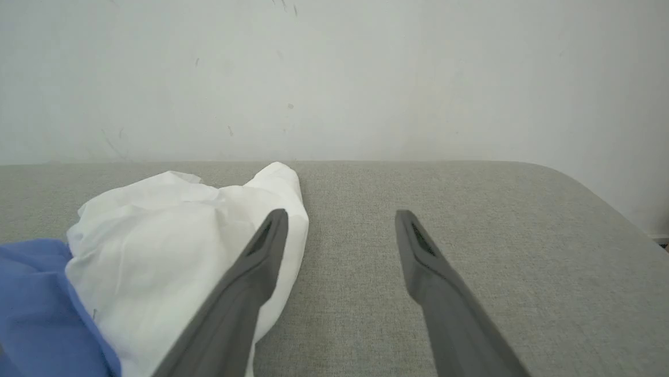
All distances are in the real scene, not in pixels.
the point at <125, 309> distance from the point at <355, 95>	457 mm.
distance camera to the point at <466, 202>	316 mm.
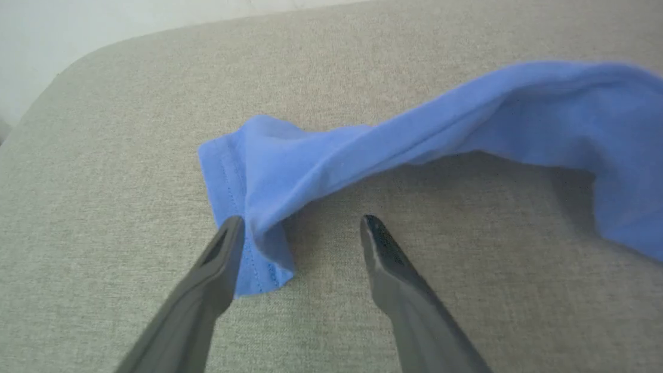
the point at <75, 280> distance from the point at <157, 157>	84 mm.
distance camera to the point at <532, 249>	126 mm.
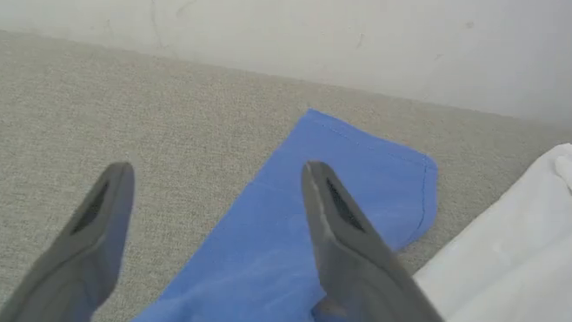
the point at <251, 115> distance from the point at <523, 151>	243 mm.
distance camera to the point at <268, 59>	566 mm.
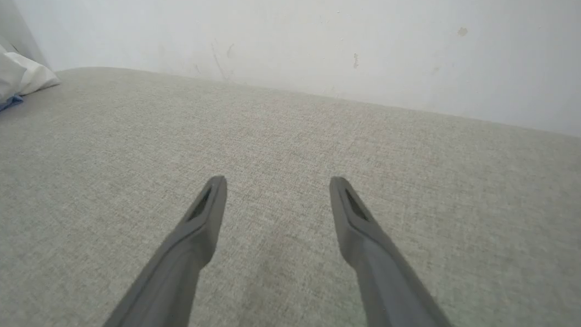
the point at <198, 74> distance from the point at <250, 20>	188 mm.
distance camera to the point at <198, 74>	557 mm.
